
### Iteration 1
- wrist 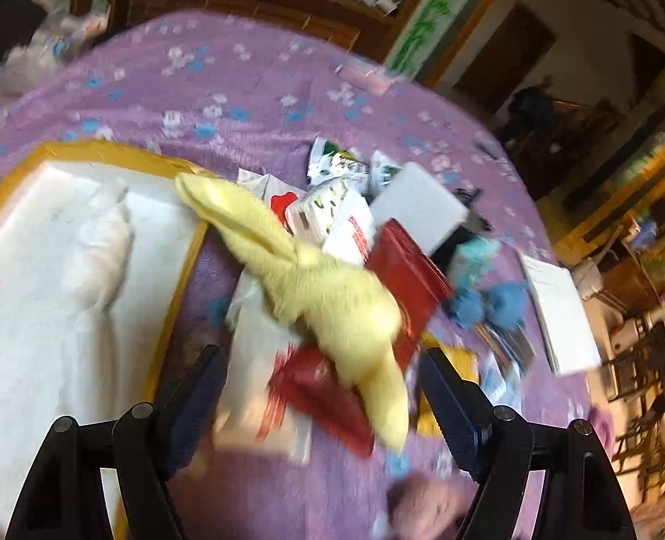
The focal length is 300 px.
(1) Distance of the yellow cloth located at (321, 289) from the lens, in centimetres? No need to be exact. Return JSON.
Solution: {"result_cm": 15}
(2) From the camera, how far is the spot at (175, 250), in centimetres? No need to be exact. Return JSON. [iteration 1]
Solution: {"result_cm": 17}
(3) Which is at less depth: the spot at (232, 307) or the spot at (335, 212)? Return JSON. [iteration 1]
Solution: {"result": "spot at (232, 307)"}

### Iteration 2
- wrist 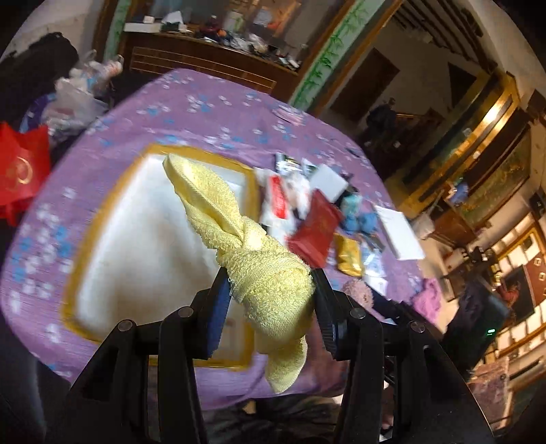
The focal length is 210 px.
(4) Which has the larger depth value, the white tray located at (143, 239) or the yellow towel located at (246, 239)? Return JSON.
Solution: {"result": "white tray"}
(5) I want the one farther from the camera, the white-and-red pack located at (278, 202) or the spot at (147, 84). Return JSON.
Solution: {"result": "spot at (147, 84)"}
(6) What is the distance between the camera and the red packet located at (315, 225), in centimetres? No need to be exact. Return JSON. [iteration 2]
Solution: {"result_cm": 31}

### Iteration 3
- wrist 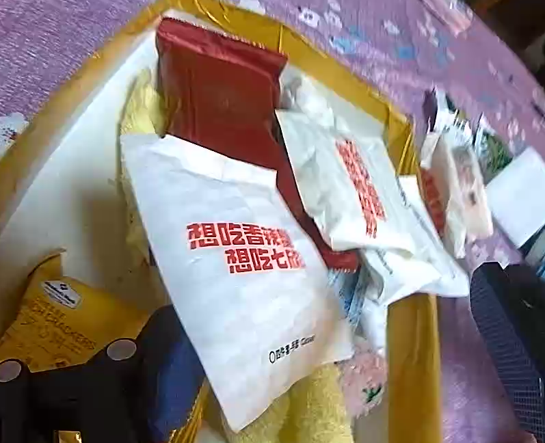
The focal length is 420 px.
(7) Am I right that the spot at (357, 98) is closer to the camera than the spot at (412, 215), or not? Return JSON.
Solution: {"result": false}
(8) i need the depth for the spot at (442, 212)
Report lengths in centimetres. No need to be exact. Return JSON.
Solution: {"result_cm": 26}
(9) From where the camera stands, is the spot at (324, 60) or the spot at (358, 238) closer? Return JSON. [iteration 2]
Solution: {"result": "spot at (358, 238)"}
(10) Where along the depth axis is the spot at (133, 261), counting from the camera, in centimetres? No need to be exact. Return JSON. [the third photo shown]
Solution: {"result_cm": 17}

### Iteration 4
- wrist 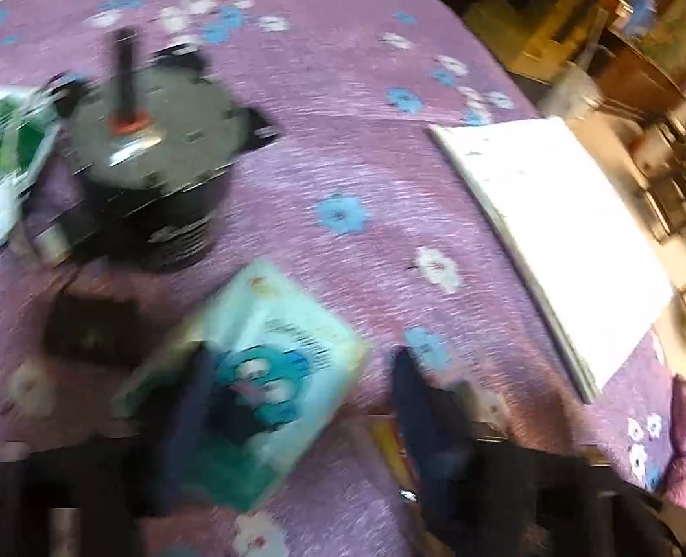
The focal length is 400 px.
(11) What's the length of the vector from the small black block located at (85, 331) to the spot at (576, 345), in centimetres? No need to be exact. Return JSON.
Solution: {"result_cm": 22}
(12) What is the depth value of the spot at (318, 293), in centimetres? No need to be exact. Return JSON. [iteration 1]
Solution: {"result_cm": 15}
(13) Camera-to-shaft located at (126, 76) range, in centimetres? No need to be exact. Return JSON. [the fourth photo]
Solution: {"result_cm": 7}
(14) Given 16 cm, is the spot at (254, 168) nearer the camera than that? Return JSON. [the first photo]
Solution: {"result": false}
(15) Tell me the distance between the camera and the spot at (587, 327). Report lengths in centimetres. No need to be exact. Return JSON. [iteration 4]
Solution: {"result_cm": 20}
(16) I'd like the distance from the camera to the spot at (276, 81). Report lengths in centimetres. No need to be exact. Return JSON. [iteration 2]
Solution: {"result_cm": 108}
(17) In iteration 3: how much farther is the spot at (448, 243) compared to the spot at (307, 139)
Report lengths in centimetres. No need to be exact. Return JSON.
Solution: {"result_cm": 7}
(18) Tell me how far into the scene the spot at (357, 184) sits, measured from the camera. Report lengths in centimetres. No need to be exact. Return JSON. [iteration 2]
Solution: {"result_cm": 55}
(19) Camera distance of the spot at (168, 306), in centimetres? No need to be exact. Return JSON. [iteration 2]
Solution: {"result_cm": 18}
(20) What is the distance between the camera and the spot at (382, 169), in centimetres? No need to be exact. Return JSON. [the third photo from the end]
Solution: {"result_cm": 259}
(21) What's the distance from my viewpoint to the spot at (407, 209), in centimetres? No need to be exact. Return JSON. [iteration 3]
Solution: {"result_cm": 20}
